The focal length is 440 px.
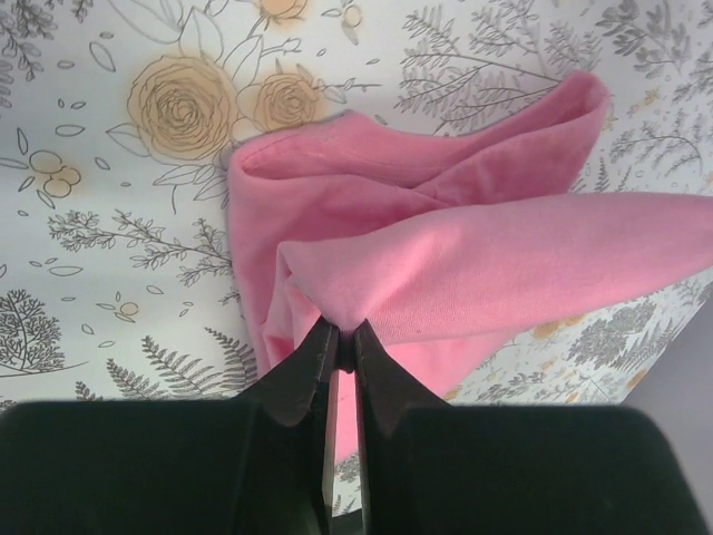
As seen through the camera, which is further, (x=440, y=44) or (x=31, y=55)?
(x=440, y=44)

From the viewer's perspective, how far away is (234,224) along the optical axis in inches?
7.62

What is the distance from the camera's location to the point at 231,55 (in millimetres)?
161

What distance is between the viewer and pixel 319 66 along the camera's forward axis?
178mm

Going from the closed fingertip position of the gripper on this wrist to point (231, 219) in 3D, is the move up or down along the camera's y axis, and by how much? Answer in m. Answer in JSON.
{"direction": "up", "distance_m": 0.041}

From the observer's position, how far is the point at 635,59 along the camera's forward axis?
26.6cm

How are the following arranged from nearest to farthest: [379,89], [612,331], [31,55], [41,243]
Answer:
[31,55] < [41,243] < [379,89] < [612,331]

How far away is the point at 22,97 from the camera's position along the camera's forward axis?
5.47 inches

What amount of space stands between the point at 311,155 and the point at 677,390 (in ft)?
2.404

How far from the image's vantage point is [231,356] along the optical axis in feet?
0.795

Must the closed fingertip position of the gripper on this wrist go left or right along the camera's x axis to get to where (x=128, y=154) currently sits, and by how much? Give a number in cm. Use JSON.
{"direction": "left", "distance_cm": 8.1}

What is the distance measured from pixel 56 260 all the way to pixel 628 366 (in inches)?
26.80

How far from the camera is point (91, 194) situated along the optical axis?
0.164m

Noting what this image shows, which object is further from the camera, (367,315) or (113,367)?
(113,367)

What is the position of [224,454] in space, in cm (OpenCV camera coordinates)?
(-1.1, 1.6, 3.8)

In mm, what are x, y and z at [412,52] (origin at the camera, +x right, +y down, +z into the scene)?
(29, -98, 195)

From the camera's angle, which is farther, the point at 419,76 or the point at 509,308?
the point at 419,76

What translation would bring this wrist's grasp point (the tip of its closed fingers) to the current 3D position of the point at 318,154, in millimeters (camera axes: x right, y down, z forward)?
(-12, -70, 46)

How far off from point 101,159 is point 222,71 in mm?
55

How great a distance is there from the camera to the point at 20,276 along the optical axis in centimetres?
16.8

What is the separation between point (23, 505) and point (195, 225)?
0.172m

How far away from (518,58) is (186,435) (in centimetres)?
24.9

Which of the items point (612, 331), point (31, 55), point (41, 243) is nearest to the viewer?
point (31, 55)

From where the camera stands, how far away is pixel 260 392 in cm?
8.1

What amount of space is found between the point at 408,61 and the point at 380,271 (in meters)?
0.112

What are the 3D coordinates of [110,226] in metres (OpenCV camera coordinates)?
(-0.095, -0.018, 0.174)

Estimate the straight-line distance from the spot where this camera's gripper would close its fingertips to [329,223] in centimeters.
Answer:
7.3
